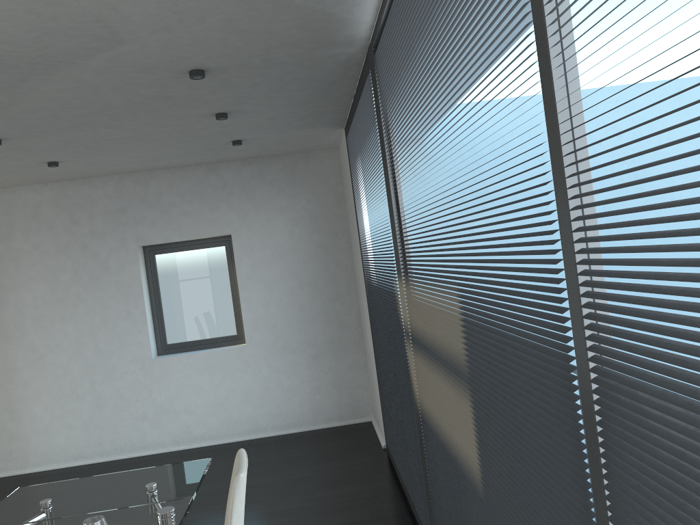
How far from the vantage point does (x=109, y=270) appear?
579 cm

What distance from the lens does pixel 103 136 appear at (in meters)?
4.25

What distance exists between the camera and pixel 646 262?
2.73ft

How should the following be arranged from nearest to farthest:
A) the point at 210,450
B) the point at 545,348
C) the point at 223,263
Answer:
the point at 545,348 → the point at 210,450 → the point at 223,263

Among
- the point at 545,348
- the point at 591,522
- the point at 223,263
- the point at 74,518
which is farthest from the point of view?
the point at 223,263

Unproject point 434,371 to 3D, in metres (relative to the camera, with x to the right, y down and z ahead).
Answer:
(0.35, 0.45, 2.50)

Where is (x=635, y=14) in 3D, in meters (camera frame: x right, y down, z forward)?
(0.37, -0.32, 0.79)

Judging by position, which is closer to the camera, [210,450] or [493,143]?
[493,143]

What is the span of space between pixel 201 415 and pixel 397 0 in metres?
4.65

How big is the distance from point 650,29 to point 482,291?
1048 mm

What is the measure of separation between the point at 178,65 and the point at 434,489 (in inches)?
95.0

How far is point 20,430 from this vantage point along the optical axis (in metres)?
5.74

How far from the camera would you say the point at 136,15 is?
2395 millimetres

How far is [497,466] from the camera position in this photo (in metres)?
1.73

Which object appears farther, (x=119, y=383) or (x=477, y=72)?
(x=119, y=383)

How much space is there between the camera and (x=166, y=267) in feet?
19.8

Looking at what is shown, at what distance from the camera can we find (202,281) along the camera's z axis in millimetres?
6073

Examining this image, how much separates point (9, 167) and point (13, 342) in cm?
180

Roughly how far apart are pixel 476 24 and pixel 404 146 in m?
1.24

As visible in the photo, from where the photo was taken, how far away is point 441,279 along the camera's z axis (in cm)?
217

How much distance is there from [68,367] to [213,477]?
1.94 metres

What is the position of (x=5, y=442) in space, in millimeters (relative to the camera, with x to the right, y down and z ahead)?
(-3255, 1703, 5733)

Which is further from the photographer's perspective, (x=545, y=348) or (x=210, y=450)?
(x=210, y=450)
